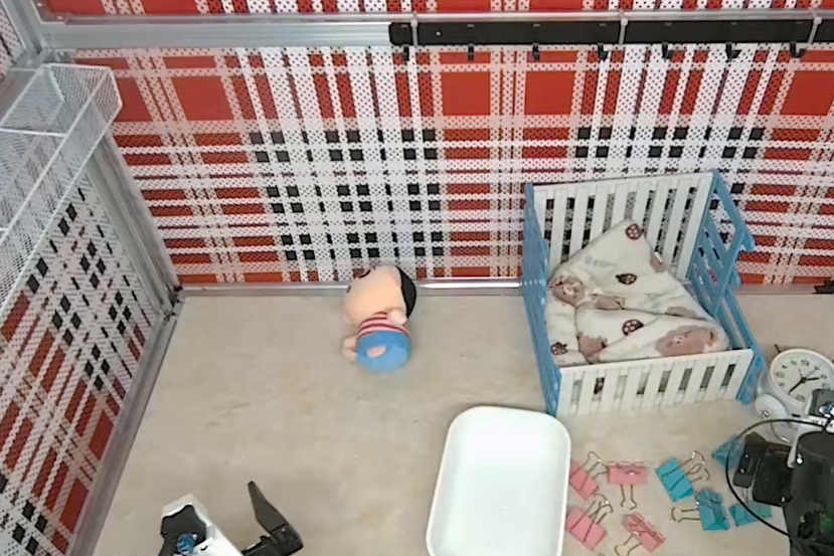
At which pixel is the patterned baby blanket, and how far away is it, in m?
(614, 301), 1.192 m
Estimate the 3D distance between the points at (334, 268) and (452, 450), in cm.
47.2
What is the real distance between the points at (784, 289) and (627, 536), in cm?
58.1
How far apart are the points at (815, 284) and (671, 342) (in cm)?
38.9
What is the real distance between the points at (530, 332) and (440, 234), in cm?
22.8
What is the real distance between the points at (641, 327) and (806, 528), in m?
0.424
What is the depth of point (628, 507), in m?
0.983
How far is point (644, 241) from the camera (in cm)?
116.4
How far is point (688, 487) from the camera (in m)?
0.973
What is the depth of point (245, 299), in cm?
127.3
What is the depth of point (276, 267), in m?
1.272
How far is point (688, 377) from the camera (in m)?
1.038
